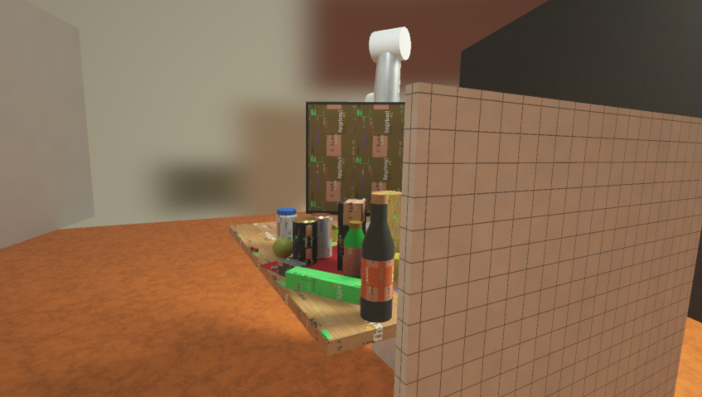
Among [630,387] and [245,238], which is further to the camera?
[245,238]

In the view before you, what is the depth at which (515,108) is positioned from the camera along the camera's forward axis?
39.9 cm

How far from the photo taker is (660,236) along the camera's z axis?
608mm

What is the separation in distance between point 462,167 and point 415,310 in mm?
156

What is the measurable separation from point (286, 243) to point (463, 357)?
0.652 metres

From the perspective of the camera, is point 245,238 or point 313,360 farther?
point 313,360

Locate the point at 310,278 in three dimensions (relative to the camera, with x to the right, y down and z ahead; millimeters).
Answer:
(-87, 169, 759)

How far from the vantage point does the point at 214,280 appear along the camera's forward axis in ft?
8.965

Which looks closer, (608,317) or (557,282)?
(557,282)

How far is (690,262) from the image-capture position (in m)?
0.684

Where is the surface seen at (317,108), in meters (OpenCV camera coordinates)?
(-0.100, -0.271, 1.073)

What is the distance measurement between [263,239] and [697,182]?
1.084 m

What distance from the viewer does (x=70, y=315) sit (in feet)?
7.021

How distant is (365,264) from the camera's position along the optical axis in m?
0.639

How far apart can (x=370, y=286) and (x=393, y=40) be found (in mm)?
871

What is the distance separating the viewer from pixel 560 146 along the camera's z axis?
44.6 centimetres

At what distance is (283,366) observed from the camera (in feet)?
5.510
